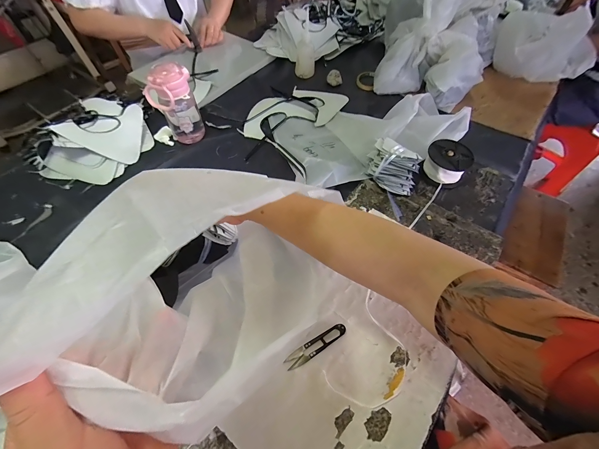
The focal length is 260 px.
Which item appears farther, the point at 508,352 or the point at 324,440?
the point at 324,440

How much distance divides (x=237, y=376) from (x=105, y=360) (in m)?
0.083

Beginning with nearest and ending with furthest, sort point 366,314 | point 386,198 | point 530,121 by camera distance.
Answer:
point 366,314 → point 386,198 → point 530,121

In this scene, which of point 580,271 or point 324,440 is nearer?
point 324,440

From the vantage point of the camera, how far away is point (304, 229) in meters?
0.269

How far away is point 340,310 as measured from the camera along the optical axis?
16.93 inches

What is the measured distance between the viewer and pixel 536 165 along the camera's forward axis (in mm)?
1628

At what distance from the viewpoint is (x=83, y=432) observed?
136 mm

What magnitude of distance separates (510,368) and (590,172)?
88.39 inches

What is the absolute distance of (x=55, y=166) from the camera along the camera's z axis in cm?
61.0

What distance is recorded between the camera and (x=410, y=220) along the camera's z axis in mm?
525

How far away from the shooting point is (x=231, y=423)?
13.62 inches

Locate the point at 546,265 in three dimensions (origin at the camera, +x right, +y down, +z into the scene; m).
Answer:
(0.684, 0.113, 0.718)

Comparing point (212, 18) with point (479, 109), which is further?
point (212, 18)

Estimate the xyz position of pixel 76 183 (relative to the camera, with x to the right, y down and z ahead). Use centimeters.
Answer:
(-52.5, -9.8, 61.0)

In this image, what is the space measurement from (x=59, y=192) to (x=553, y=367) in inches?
33.56

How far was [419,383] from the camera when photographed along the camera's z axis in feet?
1.221

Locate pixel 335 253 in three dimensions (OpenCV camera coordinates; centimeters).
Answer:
(3.7, 2.9, 26.5)

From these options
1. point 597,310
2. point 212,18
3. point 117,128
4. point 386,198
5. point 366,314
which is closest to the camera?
point 366,314

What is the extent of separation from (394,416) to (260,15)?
1.591 m

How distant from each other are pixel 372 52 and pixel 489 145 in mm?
552

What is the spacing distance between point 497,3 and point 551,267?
808 mm

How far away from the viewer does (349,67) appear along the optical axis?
2.925 ft
